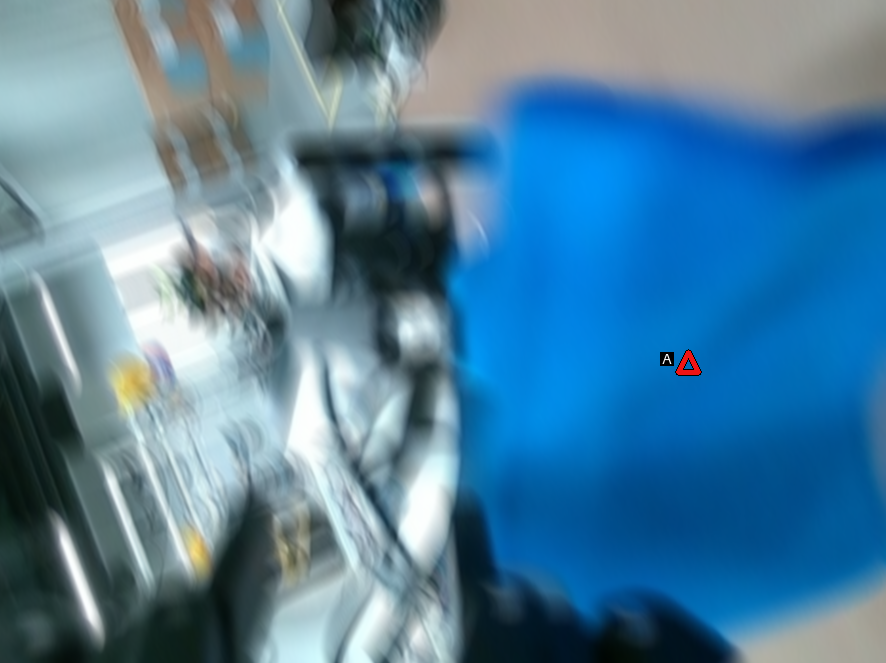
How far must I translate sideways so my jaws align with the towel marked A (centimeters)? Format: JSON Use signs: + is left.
{"left_cm": -9.3}

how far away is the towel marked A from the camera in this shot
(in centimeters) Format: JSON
{"answer_cm": 21.1}

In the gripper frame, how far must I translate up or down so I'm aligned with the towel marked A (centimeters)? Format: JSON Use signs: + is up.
{"up_cm": 2.7}

